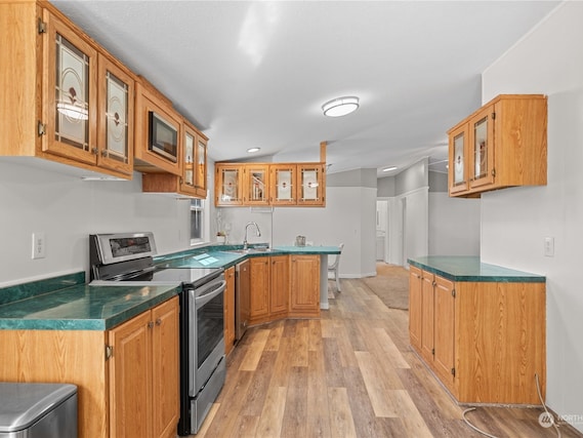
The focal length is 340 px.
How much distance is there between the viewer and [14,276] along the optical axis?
63.5 inches

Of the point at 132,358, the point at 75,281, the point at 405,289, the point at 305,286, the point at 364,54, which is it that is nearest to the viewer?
the point at 132,358

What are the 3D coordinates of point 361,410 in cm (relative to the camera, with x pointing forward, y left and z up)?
(233, -47, -130)

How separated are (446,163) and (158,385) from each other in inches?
299

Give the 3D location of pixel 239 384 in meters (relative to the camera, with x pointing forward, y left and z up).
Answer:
(2.71, 0.41, -1.30)

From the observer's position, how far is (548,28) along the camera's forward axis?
239 cm

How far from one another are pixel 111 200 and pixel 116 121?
0.72 m

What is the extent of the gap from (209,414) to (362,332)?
221 cm

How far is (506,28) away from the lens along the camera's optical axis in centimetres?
248

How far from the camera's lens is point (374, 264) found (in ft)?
26.8

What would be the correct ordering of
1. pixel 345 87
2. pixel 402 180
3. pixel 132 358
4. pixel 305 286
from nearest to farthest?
pixel 132 358 → pixel 345 87 → pixel 305 286 → pixel 402 180

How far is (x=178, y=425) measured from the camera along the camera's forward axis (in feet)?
6.74

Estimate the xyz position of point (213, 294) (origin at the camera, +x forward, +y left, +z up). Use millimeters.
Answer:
(2428, 552, -537)

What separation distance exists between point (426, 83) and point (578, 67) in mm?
1273

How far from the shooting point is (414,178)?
860cm

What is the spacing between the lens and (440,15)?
2.19m

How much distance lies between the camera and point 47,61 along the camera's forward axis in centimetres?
138

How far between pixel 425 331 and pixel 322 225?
4.92m

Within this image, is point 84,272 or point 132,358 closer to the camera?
point 132,358

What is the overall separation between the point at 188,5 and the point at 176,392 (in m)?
2.09

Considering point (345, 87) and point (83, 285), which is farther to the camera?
point (345, 87)

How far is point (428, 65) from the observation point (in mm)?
2885

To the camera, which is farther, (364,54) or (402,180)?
(402,180)
